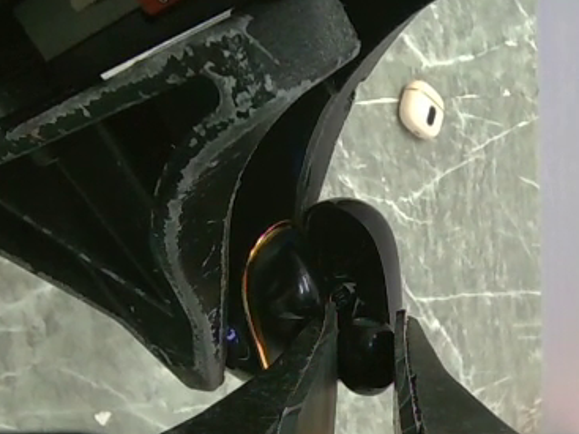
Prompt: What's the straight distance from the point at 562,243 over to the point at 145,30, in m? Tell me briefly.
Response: Around 0.811 metres, point to point.

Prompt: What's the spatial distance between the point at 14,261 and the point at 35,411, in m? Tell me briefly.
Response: About 0.246 metres, straight-line.

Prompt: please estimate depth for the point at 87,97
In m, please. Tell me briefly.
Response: It's about 0.081 metres away.

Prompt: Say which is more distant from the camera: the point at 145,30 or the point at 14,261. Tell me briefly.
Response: My answer is the point at 14,261.

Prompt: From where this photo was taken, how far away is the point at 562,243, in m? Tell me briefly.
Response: The point at 562,243 sits about 0.795 metres away.

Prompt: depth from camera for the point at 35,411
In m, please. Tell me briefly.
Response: About 0.355 metres from the camera.

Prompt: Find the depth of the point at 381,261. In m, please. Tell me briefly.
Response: I'd say 0.148 metres.

